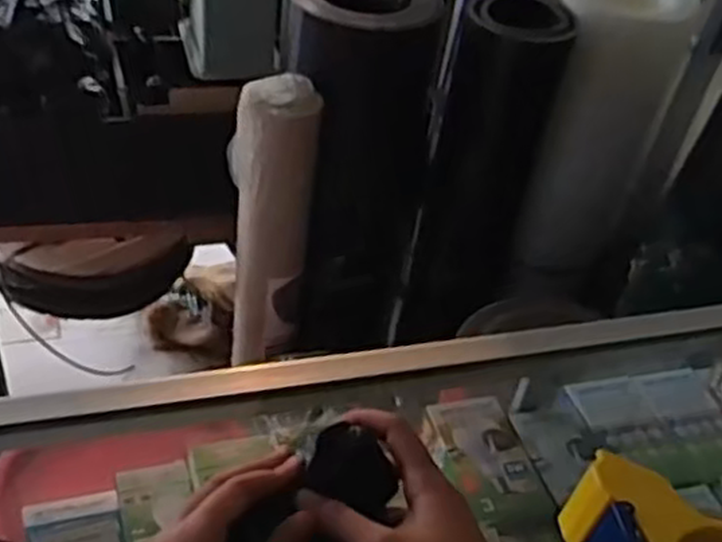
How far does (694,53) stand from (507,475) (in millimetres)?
1523

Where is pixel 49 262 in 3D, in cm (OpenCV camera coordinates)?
(-69.9, -1.1, 189.1)

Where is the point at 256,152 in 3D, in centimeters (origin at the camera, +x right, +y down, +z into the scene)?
(-15.7, -16.6, 129.0)

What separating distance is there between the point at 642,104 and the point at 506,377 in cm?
105.6

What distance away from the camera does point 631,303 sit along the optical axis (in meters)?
1.136

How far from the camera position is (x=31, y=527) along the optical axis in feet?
1.942

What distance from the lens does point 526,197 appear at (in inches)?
60.25

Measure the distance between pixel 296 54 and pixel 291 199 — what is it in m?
0.214

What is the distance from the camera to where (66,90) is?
154.1 cm

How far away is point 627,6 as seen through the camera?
150.0 centimetres

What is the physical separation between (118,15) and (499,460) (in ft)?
5.323

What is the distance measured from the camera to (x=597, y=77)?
60.24 inches

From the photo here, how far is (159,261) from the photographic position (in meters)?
1.980

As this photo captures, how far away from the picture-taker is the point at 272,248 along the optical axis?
55.10 inches

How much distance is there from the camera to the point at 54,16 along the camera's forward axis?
5.188 ft

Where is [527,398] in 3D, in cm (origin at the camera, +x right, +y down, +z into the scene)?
(13.5, 10.6, 68.8)
